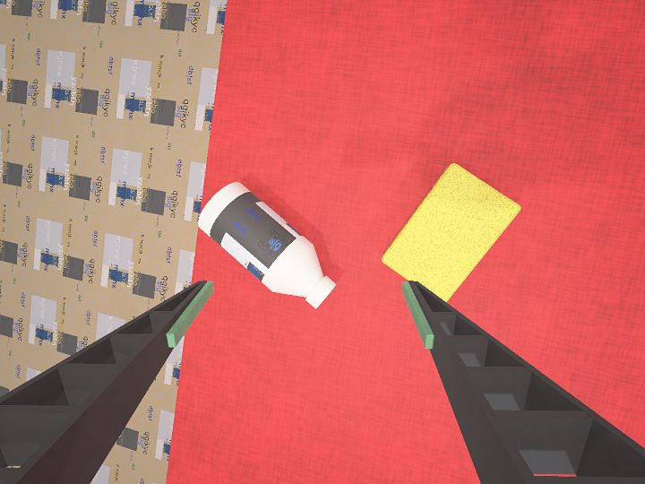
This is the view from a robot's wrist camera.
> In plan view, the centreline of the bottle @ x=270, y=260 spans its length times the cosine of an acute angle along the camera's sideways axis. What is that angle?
39°
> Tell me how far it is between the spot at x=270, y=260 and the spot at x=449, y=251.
0.15 m
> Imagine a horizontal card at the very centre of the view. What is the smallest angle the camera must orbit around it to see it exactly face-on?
13°
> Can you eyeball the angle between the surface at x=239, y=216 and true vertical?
65°
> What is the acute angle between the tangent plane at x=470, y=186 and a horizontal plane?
0°
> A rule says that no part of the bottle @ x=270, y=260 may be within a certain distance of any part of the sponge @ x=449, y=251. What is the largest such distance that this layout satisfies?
0.05 m
